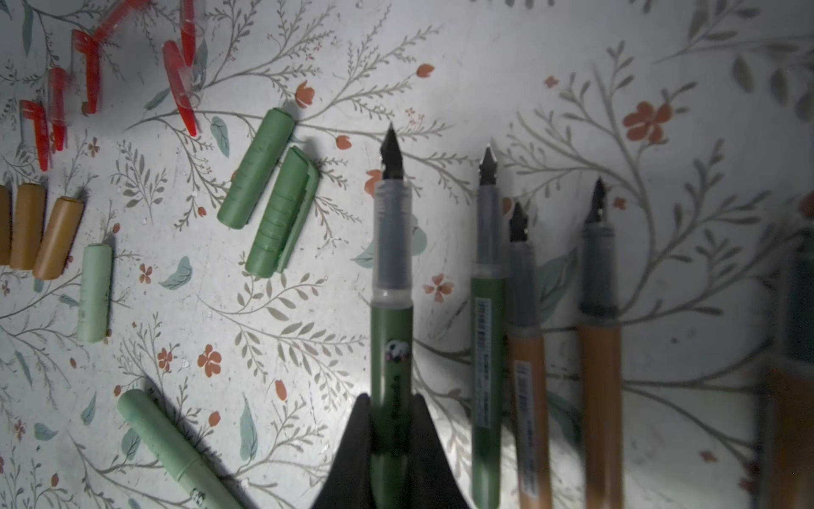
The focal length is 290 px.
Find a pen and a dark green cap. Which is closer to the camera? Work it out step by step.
Pen: at (527, 345), depth ~ 9.6 cm
Dark green cap: at (295, 186), depth ~ 12.8 cm
Comparison: 9.6 < 12.8
Answer: pen
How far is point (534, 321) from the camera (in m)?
0.097
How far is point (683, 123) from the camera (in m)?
0.091
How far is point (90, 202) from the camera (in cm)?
19.0
